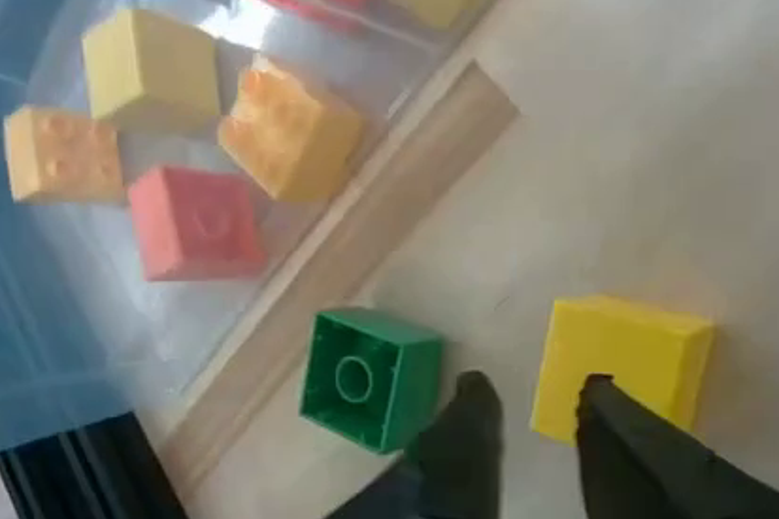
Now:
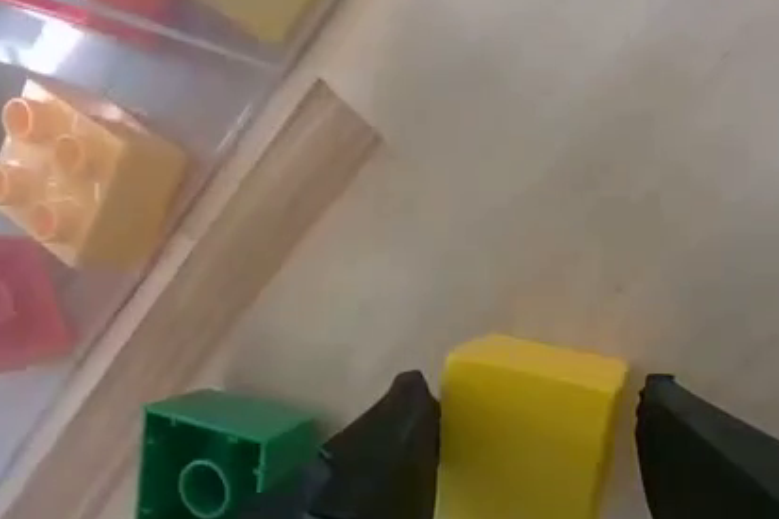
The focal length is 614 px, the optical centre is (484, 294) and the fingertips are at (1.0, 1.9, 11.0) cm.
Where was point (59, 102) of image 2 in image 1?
[278, 73]
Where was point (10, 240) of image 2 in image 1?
[233, 177]
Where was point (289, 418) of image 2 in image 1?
[423, 332]
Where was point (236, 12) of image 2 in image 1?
[414, 5]
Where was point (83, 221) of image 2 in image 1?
[285, 166]
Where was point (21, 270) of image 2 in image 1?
[237, 201]
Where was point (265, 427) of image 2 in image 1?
[403, 336]
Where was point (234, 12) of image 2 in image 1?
[413, 5]
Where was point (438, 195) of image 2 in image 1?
[561, 160]
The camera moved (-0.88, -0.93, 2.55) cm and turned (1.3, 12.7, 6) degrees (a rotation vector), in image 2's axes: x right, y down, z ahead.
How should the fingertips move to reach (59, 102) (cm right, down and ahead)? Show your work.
Same point in image 1: (278, 73)
Lens distortion: small, but the parallax is too slight for a reliable depth
Depth by eye: about 13.3 cm
Right of the camera = (x - centre x) * depth / focal length = (59 - 484) * 13.3 / 614 = -9.2 cm
Down from the camera = (y - centre y) * depth / focal length = (102 - 294) * 13.3 / 614 = -4.2 cm
From the fingertips = (right, down, depth) - fingertips = (-9.2, -4.2, 13.3) - (1.0, 1.9, 11.0) = (-10.2, -6.1, 2.3) cm
Between the fingers? no
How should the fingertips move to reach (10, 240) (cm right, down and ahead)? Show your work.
Same point in image 1: (233, 177)
Lens distortion: small, but the parallax is too slight for a reliable depth
Depth by eye: about 15.7 cm
Right of the camera: about -12.3 cm
Down from the camera: about -1.4 cm
From the fingertips = (right, down, depth) - fingertips = (-12.3, -1.4, 15.7) - (1.0, 1.9, 11.0) = (-13.3, -3.3, 4.7) cm
Between the fingers? no
